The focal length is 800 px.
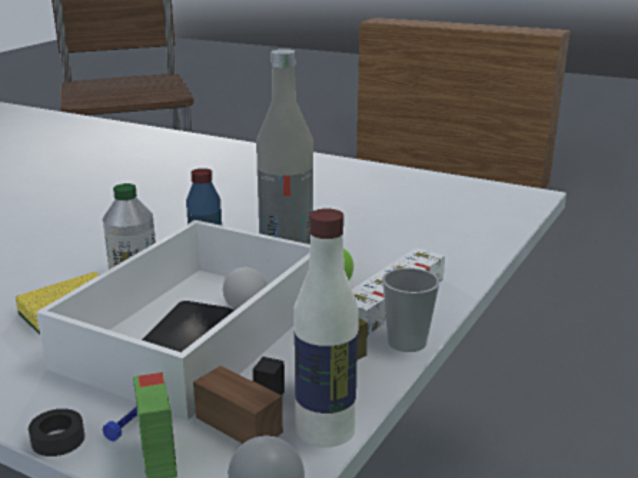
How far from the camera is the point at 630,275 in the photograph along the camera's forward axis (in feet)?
8.20

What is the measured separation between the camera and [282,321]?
96.1 centimetres

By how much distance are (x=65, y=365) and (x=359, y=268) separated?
1.453 ft

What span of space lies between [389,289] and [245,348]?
17.5 centimetres

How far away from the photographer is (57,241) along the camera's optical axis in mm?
1230

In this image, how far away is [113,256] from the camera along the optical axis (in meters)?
1.06

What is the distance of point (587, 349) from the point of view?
210.1 centimetres

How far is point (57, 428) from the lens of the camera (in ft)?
2.60

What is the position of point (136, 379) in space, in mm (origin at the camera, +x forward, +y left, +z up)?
(740, 171, -132)

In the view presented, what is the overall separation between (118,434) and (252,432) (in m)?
0.13

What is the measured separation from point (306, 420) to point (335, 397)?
0.134 feet

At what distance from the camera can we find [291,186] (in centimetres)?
105.9

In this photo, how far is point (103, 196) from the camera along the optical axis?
4.620 feet

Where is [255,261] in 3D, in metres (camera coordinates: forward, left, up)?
(1.075, 0.086, -0.030)

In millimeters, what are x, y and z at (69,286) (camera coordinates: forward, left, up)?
(1028, 325, -62)

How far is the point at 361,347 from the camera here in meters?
0.92
